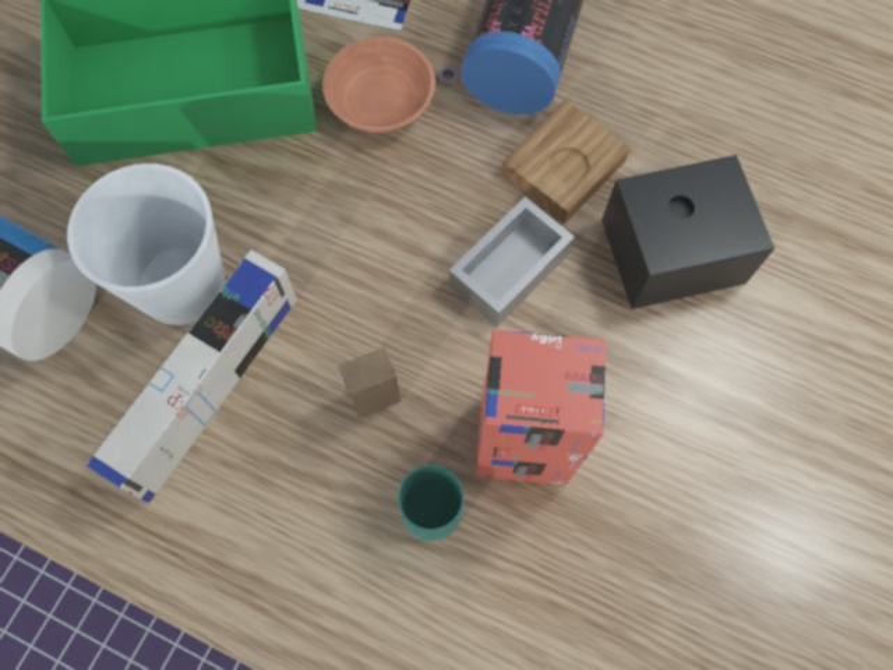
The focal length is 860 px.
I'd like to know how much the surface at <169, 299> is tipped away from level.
82°
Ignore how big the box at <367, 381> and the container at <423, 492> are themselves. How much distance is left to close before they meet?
2.0 inches
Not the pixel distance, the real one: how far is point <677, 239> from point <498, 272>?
4.6 inches
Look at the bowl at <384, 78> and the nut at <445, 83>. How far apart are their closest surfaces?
0.5 inches
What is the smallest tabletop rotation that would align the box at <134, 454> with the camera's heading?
31°
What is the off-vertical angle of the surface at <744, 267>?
0°
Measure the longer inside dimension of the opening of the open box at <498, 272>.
2.4 inches
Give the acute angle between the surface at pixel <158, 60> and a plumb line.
90°
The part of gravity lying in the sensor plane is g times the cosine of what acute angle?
70°
